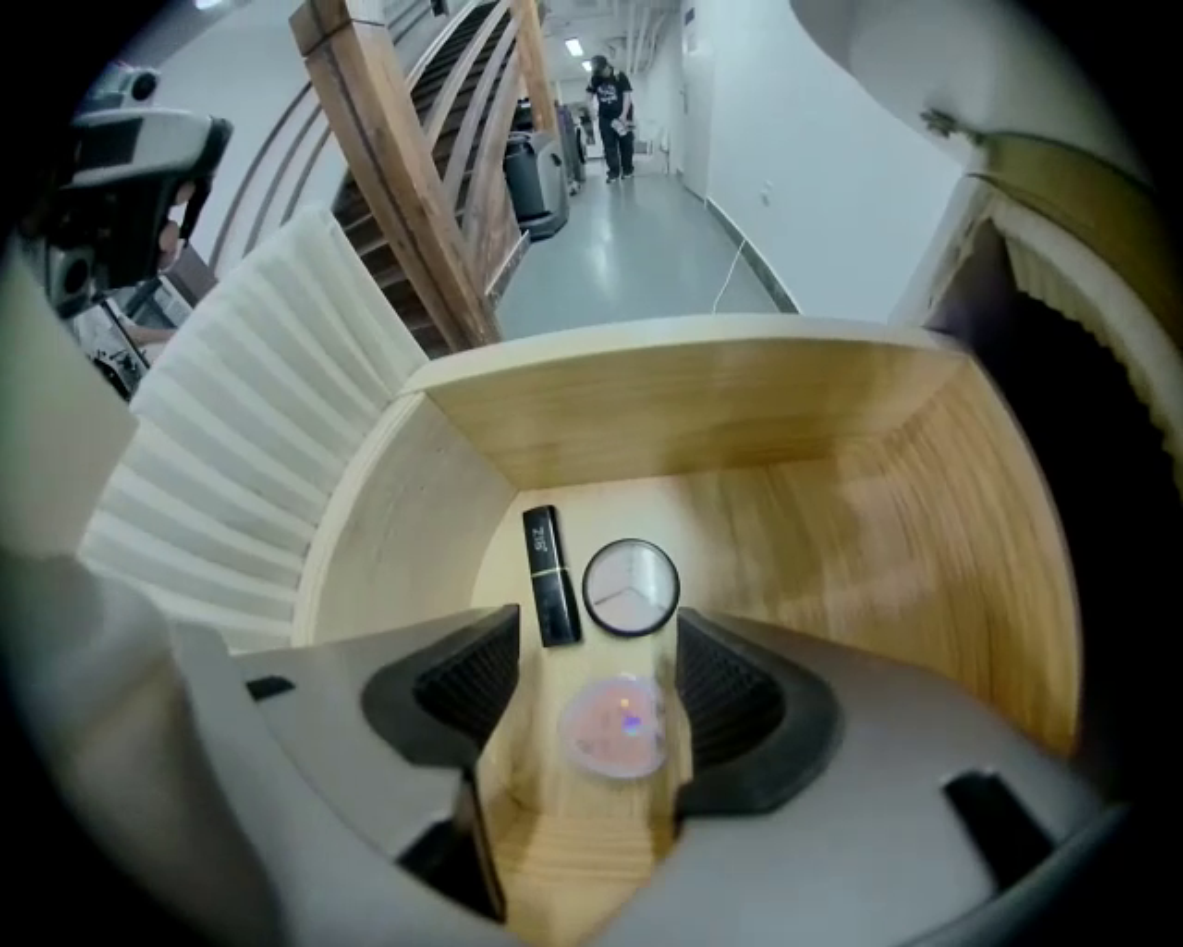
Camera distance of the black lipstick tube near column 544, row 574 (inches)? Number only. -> 5.7
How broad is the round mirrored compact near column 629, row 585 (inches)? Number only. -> 2.0
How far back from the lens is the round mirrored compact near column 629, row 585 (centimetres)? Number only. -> 14.0
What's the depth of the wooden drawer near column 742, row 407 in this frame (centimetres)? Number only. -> 11.7
